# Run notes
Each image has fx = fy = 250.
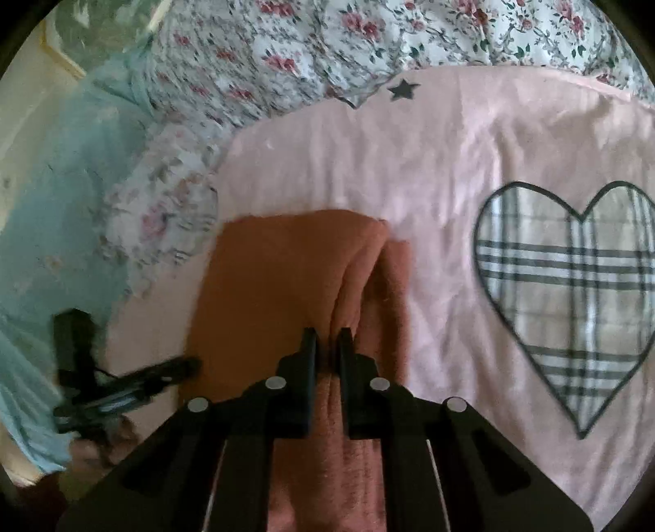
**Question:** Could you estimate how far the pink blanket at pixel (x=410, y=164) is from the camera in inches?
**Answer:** 8.8

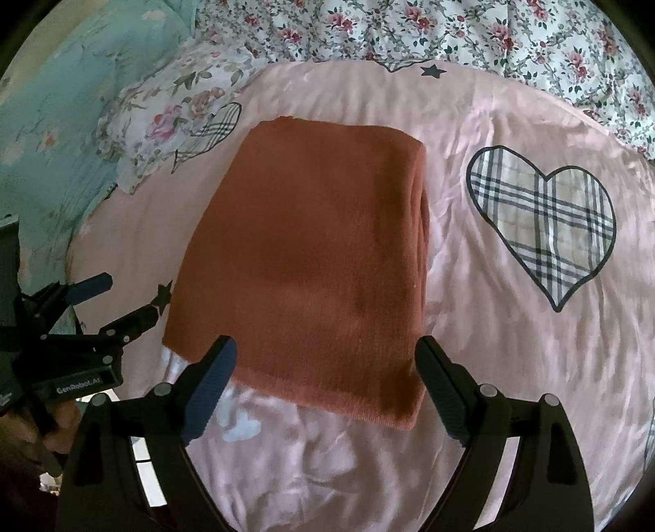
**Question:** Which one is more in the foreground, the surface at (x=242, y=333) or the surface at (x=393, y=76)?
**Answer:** surface at (x=242, y=333)

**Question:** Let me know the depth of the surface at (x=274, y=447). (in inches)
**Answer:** 6.8

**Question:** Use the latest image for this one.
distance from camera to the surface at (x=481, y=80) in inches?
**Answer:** 10.1

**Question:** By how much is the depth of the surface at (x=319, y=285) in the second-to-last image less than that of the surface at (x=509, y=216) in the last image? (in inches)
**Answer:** 2.0

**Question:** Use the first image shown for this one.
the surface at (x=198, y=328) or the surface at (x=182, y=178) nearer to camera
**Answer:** surface at (x=198, y=328)

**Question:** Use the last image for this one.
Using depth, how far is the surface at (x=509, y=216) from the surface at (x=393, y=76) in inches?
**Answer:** 11.3

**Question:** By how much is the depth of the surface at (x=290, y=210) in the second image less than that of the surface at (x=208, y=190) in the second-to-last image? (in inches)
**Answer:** 9.1

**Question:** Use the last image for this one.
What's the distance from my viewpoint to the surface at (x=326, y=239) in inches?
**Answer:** 8.0

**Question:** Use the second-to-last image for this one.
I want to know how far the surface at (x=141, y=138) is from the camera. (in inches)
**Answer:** 18.7

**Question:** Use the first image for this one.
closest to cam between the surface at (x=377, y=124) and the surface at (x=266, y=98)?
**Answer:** surface at (x=377, y=124)

